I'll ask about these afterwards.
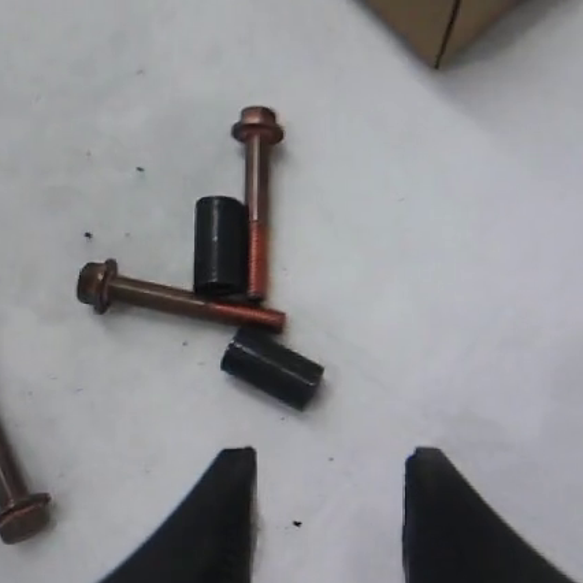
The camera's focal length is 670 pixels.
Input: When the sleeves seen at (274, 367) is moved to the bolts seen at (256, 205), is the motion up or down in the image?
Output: Up
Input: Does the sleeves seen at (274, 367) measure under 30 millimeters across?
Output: Yes
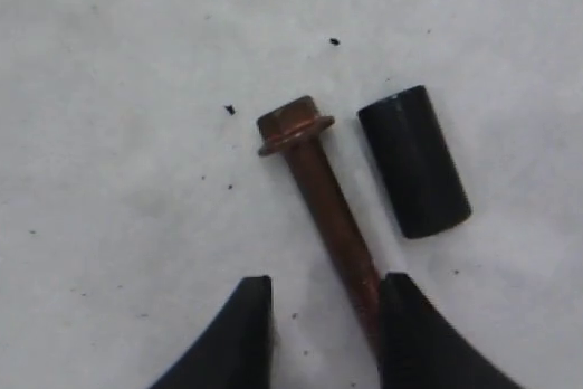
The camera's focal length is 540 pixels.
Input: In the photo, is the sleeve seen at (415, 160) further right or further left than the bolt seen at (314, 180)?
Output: Right
